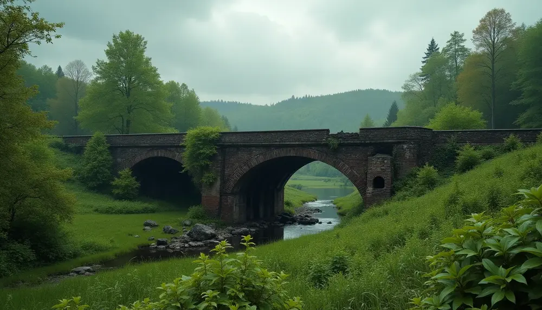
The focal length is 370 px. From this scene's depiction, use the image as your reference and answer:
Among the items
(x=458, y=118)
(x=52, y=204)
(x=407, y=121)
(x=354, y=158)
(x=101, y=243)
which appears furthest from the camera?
(x=407, y=121)

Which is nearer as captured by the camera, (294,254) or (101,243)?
(294,254)

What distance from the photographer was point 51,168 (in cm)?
1580

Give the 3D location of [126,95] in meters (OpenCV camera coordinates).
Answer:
(-15.07, -6.16, 38.81)

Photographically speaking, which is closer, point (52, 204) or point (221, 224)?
point (52, 204)

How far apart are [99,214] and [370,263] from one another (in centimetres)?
2265

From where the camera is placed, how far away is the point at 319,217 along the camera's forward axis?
3575 centimetres

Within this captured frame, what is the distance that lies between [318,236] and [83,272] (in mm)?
9826

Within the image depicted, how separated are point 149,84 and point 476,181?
33.6 meters

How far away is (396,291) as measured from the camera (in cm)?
616

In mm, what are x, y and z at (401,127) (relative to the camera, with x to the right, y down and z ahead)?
(7597, -1604, 21594)

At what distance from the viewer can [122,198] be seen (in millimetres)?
30188

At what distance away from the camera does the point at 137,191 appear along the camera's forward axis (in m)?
31.4

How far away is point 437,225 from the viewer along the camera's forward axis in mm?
10062

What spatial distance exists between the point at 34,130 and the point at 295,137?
1464cm

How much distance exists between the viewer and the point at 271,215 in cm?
3403

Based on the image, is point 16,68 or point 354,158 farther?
point 354,158

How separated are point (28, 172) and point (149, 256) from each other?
21.7ft

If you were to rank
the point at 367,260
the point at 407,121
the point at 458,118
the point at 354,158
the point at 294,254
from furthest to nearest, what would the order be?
the point at 407,121
the point at 458,118
the point at 354,158
the point at 294,254
the point at 367,260

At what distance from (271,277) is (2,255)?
1392 centimetres

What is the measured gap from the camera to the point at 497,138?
68.9 ft

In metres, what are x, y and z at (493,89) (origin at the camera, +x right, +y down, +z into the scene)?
(20.35, -5.95, 34.03)

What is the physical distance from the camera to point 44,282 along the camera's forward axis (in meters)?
13.5
